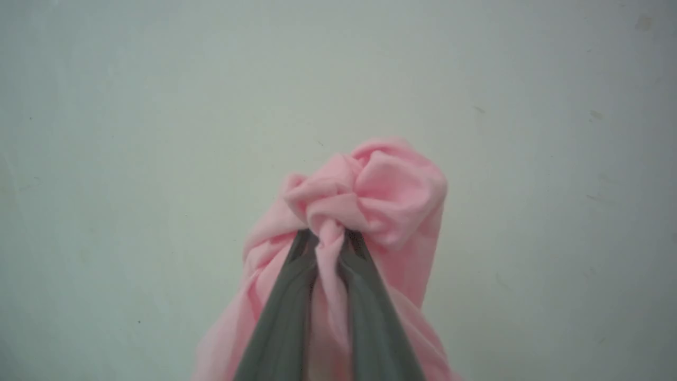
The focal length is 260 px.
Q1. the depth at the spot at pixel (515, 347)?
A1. 0.311 metres.

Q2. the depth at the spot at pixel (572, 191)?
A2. 0.279 metres.

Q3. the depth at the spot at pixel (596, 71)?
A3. 0.254 metres.

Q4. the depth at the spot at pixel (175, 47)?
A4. 0.303 metres.

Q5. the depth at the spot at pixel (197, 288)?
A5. 0.257 metres.

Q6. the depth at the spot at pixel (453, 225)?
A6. 0.322 metres.

